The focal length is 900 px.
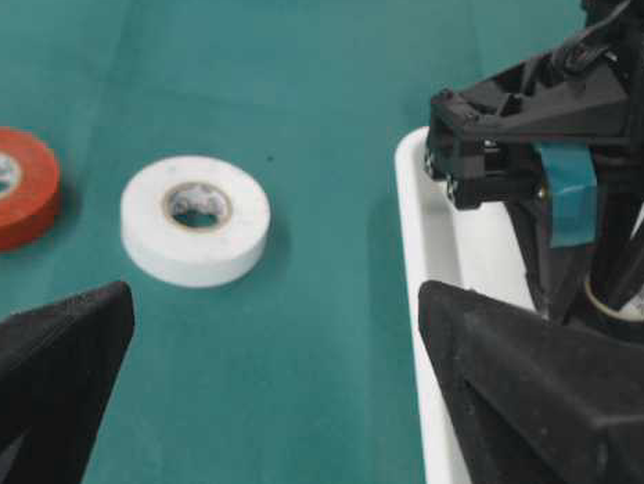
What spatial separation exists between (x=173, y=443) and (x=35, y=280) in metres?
0.10

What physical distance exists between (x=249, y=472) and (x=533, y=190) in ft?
0.52

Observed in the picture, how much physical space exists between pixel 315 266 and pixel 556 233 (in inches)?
5.53

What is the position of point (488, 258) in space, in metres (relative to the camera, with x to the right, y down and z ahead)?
(0.087, 0.009, 0.474)

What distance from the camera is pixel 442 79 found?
0.57 meters

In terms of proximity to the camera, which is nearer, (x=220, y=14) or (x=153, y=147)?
(x=153, y=147)

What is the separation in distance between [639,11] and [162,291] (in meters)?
0.23

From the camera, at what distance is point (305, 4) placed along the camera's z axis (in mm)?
601

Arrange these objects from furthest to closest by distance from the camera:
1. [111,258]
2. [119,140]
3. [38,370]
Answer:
[119,140]
[111,258]
[38,370]

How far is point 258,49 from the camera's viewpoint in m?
0.56

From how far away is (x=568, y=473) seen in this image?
9.4 centimetres

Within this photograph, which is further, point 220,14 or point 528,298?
point 220,14

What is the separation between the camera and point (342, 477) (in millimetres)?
367

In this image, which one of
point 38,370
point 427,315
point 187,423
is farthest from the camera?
point 187,423

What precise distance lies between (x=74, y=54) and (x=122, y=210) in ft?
0.48

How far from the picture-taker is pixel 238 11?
58.3 centimetres

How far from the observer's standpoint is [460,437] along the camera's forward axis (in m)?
0.14

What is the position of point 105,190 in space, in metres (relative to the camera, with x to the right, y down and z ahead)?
(-0.109, -0.026, 0.455)

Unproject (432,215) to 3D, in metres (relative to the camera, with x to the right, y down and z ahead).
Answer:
(0.059, -0.014, 0.485)

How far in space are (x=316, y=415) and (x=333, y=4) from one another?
0.32 meters

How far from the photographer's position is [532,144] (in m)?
0.34

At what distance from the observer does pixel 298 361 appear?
1.324 ft

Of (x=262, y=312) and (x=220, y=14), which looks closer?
(x=262, y=312)
